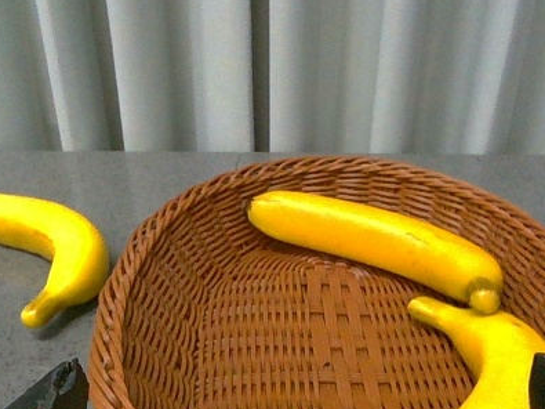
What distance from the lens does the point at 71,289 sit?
0.36 m

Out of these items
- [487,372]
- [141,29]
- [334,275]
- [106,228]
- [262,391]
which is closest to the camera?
[487,372]

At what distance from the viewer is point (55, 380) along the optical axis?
0.09 meters

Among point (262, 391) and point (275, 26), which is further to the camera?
point (275, 26)

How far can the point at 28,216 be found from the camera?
0.43m

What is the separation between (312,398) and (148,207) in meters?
0.29

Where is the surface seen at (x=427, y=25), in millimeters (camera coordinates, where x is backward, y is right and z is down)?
(-633, 171, -197)

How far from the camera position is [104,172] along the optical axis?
1.967 ft

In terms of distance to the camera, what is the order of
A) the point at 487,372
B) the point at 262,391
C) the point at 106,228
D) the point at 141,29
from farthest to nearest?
the point at 141,29, the point at 106,228, the point at 262,391, the point at 487,372

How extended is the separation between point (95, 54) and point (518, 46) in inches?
18.65

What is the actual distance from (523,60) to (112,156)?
0.49 meters

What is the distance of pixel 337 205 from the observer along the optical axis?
16.03 inches

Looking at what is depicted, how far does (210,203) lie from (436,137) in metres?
0.40

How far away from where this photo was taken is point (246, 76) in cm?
63.6

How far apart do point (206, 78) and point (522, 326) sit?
455 millimetres

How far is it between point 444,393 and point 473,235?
13.4cm

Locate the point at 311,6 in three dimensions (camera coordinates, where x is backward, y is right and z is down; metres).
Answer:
(-0.611, 0.041, -0.212)

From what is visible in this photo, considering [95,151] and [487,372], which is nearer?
[487,372]

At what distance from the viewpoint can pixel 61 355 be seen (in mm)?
333

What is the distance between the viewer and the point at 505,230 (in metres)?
0.37

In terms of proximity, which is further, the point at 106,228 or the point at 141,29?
the point at 141,29

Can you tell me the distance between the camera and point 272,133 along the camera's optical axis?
2.205 feet

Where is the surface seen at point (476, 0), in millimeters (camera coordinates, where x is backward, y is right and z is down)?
(-626, 222, -221)
